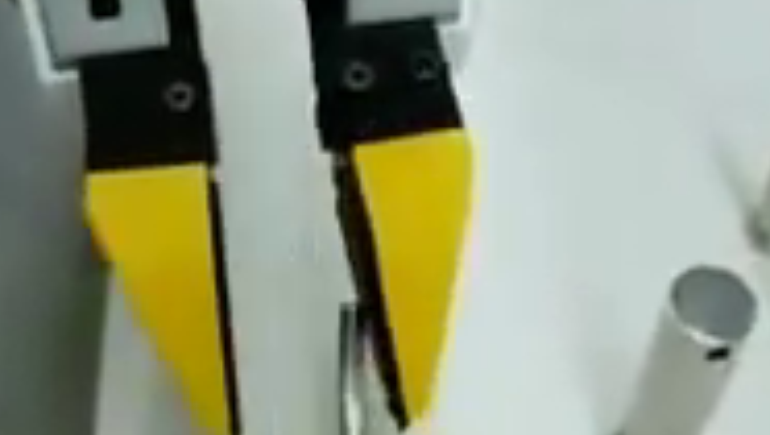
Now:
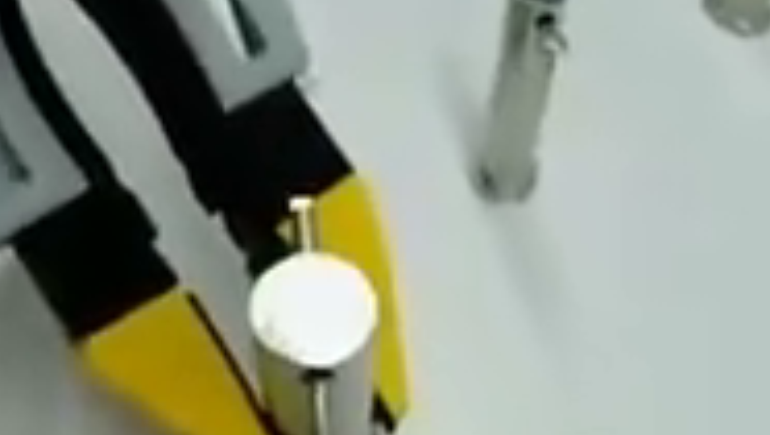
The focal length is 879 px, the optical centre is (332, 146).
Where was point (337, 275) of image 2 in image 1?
moved
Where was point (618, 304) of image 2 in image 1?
out of view
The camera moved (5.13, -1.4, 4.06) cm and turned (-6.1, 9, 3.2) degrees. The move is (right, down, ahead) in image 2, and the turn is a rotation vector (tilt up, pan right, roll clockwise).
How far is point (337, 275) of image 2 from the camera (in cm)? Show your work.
In image 1: it moved, so can't triangulate
Depth by eye ≈ 13.3 cm
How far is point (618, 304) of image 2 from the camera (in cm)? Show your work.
In image 1: out of view, so can't triangulate
Depth by eye ≈ 20.2 cm
